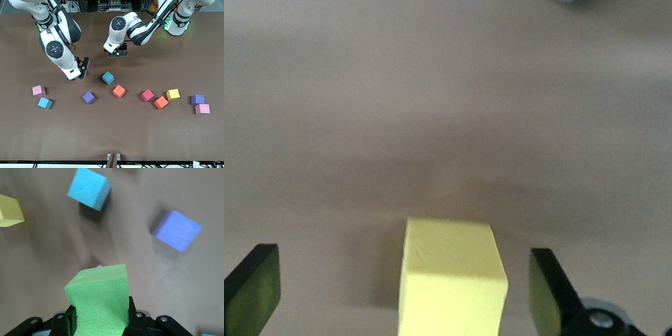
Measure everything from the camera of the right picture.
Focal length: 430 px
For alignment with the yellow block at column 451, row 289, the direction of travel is right.
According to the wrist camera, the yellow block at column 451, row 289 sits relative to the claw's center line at 1.8 inches down.
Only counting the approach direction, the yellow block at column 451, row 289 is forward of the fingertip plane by 2.9 inches.
